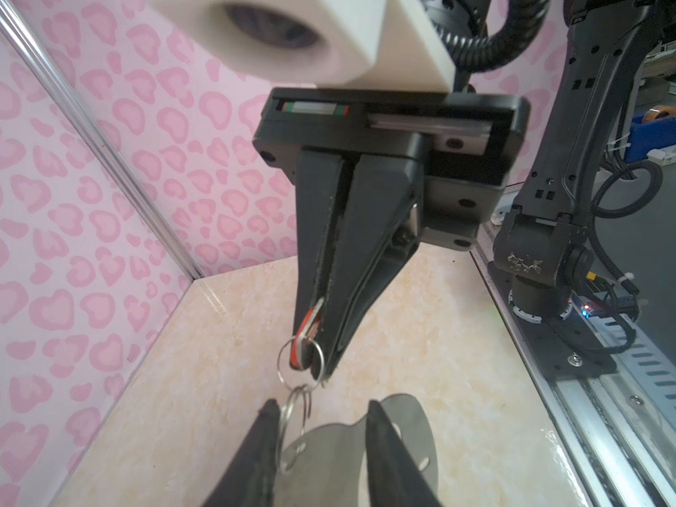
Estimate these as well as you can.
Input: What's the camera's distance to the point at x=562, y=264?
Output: It's 32.8 cm away.
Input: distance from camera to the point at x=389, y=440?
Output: Looks like 7.5 cm.
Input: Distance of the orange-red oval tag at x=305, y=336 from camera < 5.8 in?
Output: yep
